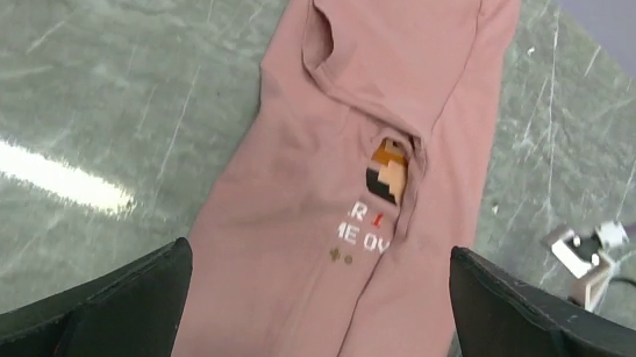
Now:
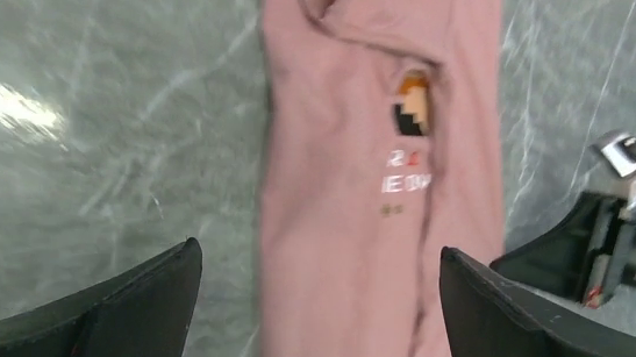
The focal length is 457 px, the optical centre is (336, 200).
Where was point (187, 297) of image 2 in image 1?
on the gripper
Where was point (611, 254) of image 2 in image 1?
hidden
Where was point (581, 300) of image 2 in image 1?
out of view
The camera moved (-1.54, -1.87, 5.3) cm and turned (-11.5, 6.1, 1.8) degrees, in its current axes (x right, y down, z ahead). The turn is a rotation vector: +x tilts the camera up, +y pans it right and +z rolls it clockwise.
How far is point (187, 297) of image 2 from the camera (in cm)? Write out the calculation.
Match in image 1: it moves with the camera, so can't triangulate
Depth by eye ≈ 13.7 cm
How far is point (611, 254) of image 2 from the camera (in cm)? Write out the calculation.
Match in image 1: hidden, so can't triangulate
Depth by eye ≈ 38.2 cm
